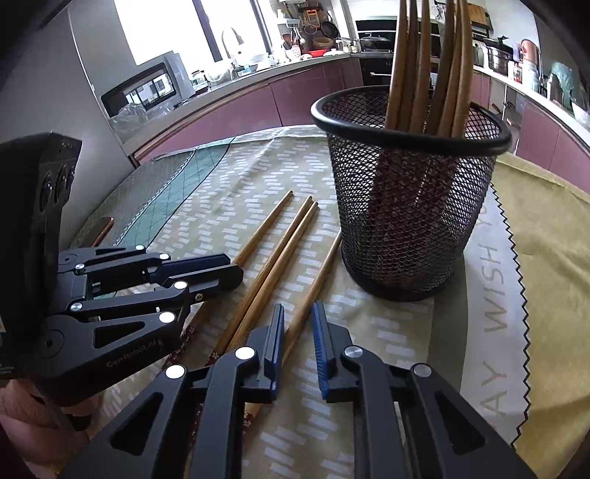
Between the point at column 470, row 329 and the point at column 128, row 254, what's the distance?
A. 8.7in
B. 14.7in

A.

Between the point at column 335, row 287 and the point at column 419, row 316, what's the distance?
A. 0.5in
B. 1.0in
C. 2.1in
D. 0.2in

C.

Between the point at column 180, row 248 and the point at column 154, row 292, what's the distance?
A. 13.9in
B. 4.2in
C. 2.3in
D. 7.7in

B.

